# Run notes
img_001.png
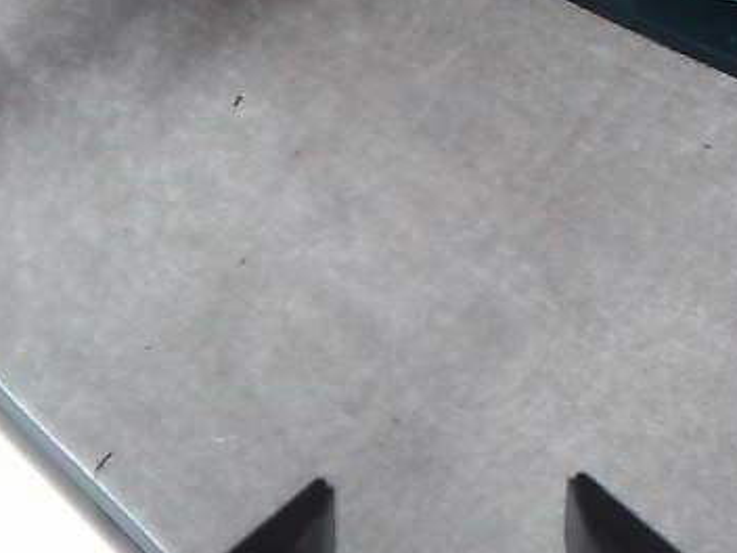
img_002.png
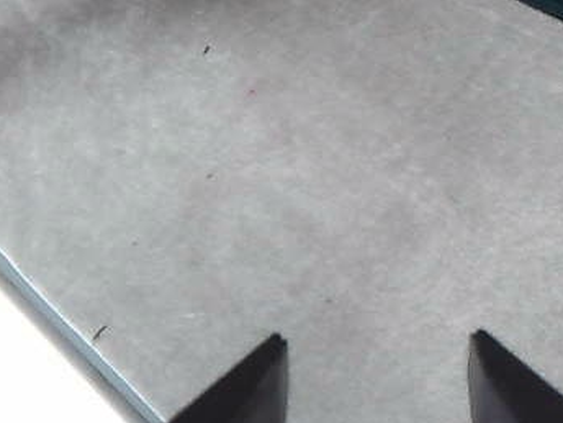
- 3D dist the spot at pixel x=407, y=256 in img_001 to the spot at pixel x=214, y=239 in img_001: 3.3 inches.
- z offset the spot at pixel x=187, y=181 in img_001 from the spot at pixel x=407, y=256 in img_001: 2.2 inches.
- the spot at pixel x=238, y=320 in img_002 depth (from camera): 13.5 inches.
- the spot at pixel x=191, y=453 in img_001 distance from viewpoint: 13.8 inches.
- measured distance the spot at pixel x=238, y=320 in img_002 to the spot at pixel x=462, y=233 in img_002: 4.3 inches.
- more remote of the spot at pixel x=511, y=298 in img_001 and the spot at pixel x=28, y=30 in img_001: The spot at pixel x=28, y=30 in img_001.
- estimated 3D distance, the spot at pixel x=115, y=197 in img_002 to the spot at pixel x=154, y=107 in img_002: 2.1 inches.
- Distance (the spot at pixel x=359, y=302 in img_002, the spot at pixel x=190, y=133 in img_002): 5.3 inches.
